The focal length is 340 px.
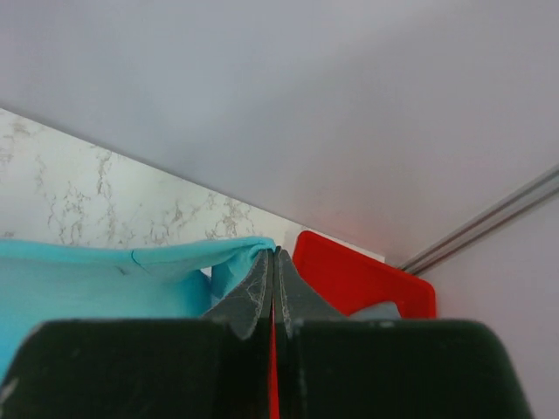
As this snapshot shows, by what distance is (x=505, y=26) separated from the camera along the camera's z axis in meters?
0.37

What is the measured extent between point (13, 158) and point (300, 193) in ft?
1.70

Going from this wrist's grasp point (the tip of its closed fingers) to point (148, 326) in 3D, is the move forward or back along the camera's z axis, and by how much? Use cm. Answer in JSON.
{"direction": "back", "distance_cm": 11.6}

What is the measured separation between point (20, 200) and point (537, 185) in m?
0.82

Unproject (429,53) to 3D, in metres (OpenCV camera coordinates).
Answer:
(0.183, -0.190, 0.410)

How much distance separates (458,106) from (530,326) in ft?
1.03

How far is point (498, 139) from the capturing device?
1.560ft

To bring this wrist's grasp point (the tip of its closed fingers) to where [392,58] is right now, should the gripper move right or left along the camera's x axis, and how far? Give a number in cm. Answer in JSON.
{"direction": "right", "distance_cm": 14.5}

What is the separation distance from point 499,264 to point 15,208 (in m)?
0.80

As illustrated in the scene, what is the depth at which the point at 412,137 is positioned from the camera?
0.51 metres

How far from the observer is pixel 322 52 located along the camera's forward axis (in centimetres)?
43.8

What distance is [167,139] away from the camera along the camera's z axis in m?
0.62

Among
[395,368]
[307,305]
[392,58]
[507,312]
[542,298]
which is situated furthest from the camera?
[507,312]

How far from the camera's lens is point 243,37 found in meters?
0.45

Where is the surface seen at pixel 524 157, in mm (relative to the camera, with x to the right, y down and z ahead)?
(357, -77, 489)

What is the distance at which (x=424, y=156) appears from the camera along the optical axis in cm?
52.7

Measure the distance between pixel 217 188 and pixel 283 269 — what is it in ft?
1.99

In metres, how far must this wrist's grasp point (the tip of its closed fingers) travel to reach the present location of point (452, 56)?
0.39

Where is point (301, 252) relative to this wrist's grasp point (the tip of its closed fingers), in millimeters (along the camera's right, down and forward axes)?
(44, 54, 453)

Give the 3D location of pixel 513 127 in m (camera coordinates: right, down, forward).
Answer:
(0.318, -0.113, 0.457)

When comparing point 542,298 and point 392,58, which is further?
point 542,298

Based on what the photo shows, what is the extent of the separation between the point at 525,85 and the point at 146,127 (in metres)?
0.58

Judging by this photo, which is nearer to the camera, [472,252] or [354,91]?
[354,91]

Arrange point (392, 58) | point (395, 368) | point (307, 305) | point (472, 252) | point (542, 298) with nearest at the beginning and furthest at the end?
point (395, 368) → point (307, 305) → point (392, 58) → point (542, 298) → point (472, 252)

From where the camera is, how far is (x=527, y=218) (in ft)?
1.72

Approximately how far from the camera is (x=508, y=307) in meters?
0.50

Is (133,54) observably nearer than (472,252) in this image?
Yes
